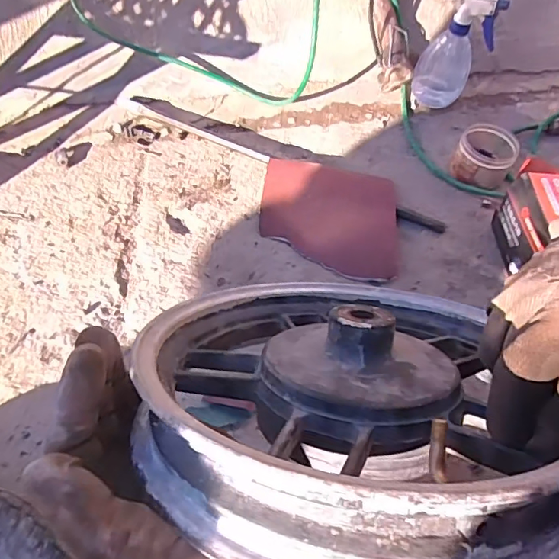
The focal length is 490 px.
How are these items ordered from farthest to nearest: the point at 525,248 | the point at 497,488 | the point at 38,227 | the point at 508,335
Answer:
the point at 38,227, the point at 525,248, the point at 508,335, the point at 497,488

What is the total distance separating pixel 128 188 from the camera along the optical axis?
2.368ft

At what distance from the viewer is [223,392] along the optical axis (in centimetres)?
29.7

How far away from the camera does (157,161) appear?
29.66 inches

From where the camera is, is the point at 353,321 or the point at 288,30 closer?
the point at 353,321

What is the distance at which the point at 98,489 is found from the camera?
0.218 meters

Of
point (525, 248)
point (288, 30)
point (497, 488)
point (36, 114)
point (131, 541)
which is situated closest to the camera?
point (497, 488)

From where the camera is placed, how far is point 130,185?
72.5 centimetres

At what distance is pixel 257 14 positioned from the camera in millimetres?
868

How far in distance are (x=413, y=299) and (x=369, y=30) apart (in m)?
0.658

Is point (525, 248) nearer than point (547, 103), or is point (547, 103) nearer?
point (525, 248)

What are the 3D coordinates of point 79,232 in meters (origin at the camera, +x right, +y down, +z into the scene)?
(-0.276, -0.065, 0.672)

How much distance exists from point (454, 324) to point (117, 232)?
474 mm

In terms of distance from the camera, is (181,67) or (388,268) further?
(181,67)

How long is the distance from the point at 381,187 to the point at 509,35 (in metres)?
0.456

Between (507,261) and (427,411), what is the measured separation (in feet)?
1.505

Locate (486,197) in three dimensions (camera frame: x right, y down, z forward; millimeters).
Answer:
(305, -121, 722)

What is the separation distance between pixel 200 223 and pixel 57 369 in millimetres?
264

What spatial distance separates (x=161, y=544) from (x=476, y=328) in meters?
0.267

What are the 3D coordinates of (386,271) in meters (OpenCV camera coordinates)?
(0.141, -0.012, 0.650)

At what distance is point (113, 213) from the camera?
694 millimetres

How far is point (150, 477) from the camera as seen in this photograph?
0.809ft

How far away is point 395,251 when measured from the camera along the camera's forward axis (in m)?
0.675
